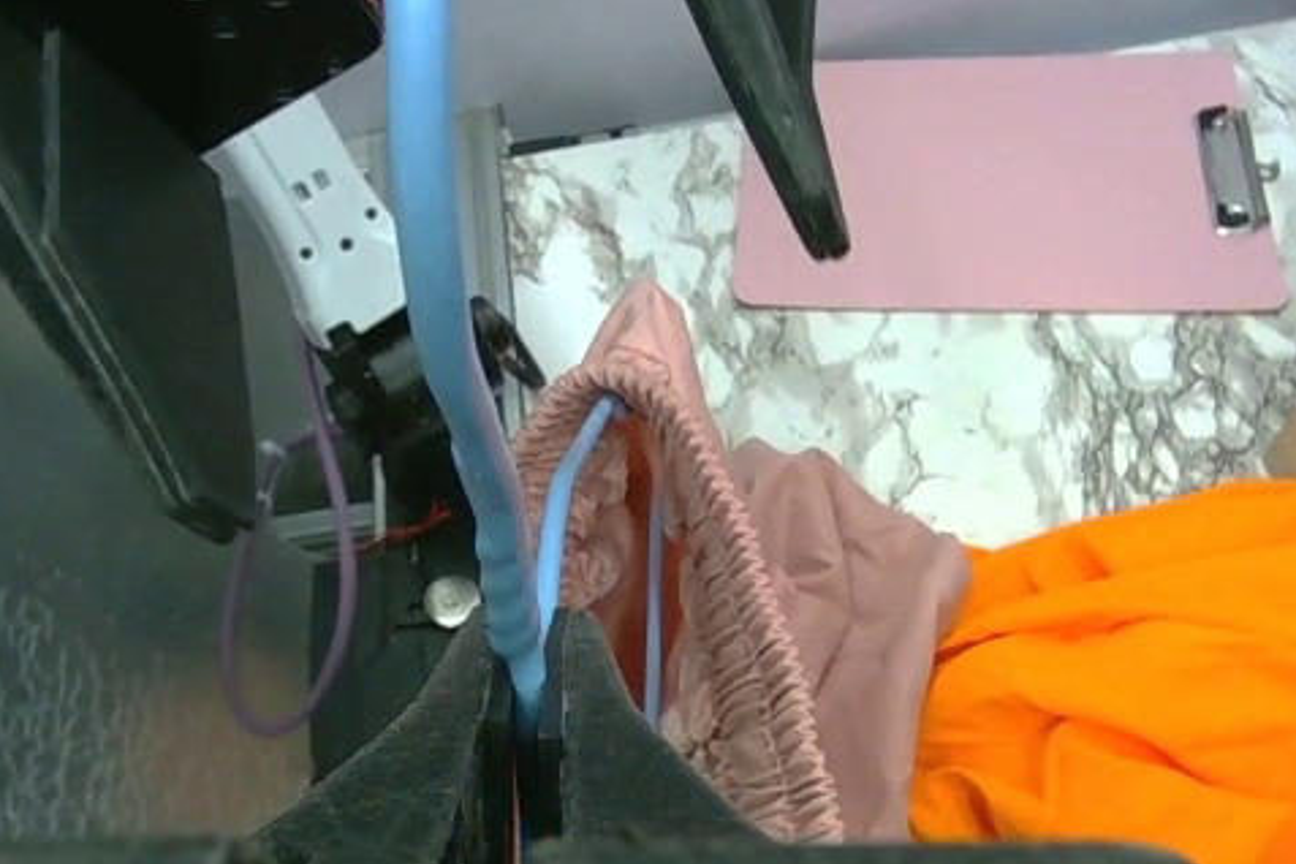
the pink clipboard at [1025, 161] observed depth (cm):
73.5
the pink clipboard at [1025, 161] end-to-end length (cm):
30.7
